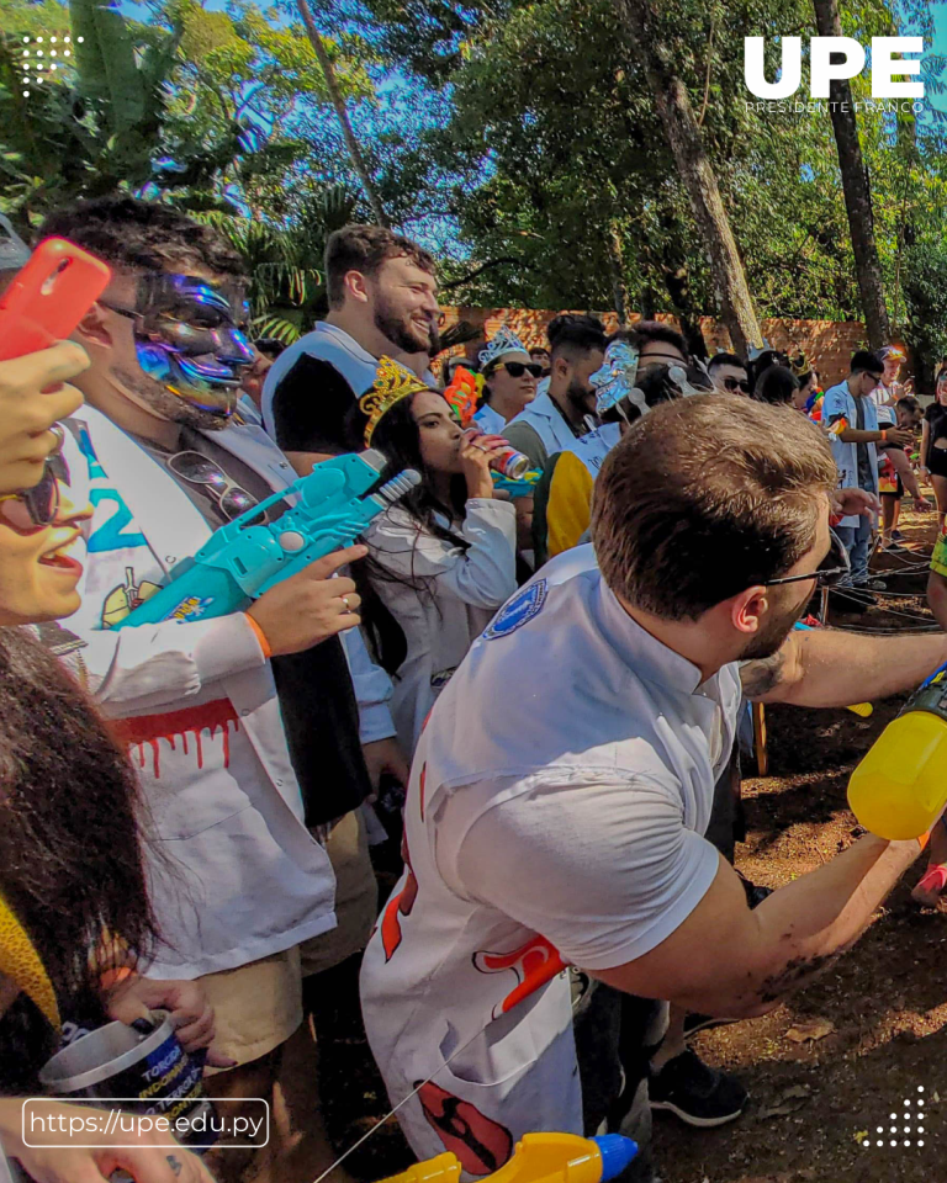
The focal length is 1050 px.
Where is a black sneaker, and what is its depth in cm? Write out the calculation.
Location: (696, 1092)
Endpoints: (649, 1076), (742, 1107)
Size in pixels = √((742 - 649)² + (1107 - 1076)²) = 98 px
Real size ≈ 16.1 cm
Depth = focal length · real size / size in pixels = 1050 · 16.1 / 98 = 172.5 cm
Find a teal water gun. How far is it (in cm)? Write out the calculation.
Location: (275, 542)
Endpoints: (115, 626), (411, 468)
Size in pixels = √((411 - 115)² + (626 - 468)²) = 336 px
Real size ≈ 38.3 cm
Depth = focal length · real size / size in pixels = 1050 · 38.3 / 336 = 119.7 cm
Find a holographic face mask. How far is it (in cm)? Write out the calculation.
Location: (192, 339)
Endpoints: (159, 272), (229, 414)
Size in pixels = √((229 - 159)² + (414 - 272)²) = 158 px
Real size ≈ 16.9 cm
Depth = focal length · real size / size in pixels = 1050 · 16.9 / 158 = 112.3 cm
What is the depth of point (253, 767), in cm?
121.3
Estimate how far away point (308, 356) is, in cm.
159.4
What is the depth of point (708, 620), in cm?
106.2
